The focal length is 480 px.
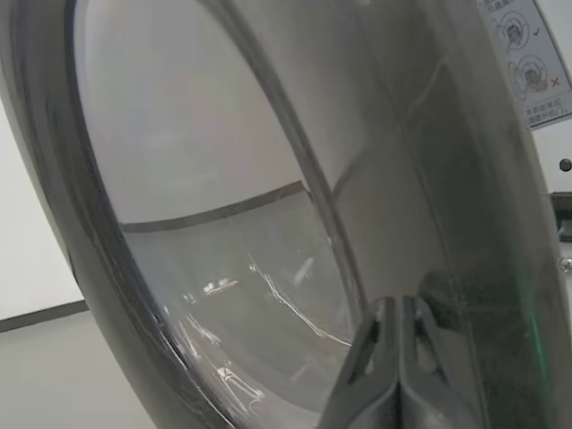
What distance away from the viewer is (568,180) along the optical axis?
0.173m

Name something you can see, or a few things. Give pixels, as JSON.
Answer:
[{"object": "door", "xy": [441, 176]}]

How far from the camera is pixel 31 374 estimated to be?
127.2 cm

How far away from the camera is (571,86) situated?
0.528 feet

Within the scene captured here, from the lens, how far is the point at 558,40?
0.522ft

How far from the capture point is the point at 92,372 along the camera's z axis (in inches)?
48.02

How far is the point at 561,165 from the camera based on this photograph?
0.574 ft

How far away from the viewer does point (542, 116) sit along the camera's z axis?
0.567 feet
